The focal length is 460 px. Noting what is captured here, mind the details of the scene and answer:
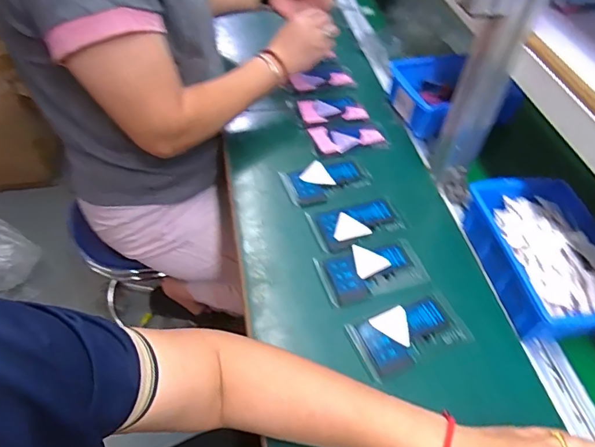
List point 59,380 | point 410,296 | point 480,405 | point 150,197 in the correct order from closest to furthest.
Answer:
point 59,380 < point 480,405 < point 410,296 < point 150,197

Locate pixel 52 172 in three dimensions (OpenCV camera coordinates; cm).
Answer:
(-79.6, -16.5, 146.1)

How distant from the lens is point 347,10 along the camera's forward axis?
0.838 m

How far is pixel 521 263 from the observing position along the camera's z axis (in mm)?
524

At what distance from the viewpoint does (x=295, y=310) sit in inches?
21.06

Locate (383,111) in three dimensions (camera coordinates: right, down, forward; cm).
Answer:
(14.8, -19.4, 80.3)

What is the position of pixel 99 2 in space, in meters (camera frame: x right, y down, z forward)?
(-0.212, -0.236, 0.483)

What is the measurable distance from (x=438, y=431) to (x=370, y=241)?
0.266 m

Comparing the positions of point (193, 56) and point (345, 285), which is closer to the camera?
point (345, 285)

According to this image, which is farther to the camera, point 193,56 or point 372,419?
point 193,56

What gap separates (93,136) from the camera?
26.45 inches

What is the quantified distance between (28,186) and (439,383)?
1.503m

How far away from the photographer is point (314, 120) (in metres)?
0.757

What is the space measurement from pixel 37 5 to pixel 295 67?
0.388 m

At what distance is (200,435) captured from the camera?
630mm

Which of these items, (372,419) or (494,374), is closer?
(372,419)

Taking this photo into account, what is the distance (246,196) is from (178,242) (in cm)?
21.3

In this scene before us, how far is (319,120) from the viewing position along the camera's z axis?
2.478ft

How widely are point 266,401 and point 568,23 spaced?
54.6 cm

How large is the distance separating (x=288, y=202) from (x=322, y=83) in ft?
0.962

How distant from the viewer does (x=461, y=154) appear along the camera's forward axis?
64.0cm

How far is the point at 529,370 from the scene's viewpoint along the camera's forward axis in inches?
20.10

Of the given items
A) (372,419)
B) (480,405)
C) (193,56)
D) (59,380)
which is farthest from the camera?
(193,56)
